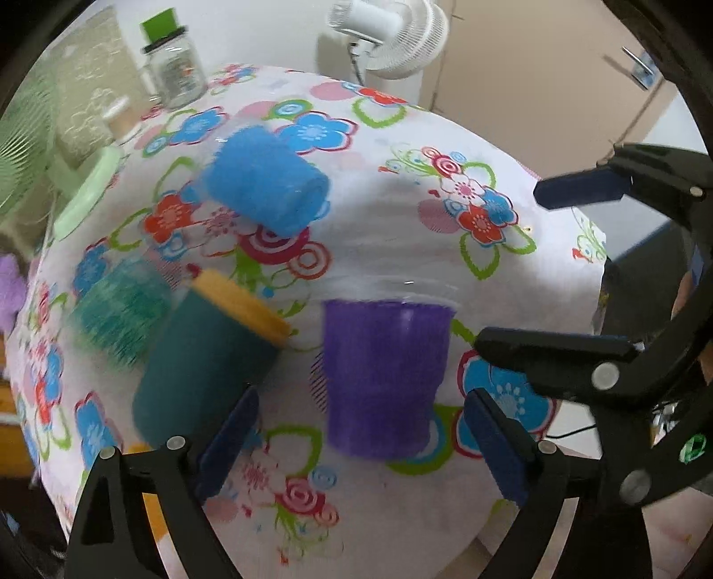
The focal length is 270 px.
Figure out the depth difference between the spot at pixel 396,95 and the closer spot at pixel 126,323
Report lengths in mm. Answer in JSON. -> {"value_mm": 777}
How much distance separates the camera from the spot at pixel 509,463 (mm)? Answer in JSON. -> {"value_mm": 68}
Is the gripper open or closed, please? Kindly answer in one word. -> Open
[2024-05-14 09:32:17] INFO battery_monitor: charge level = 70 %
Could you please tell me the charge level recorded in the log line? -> The recorded charge level is 70 %.
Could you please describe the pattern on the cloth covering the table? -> The cloth is white with a colourful pattern of flowers and circles.
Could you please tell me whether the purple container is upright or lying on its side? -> It is upright.
Give me the range from the camera to the spot at pixel 409,180. Report lengths in mm. Answer in JSON. -> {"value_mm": 212}
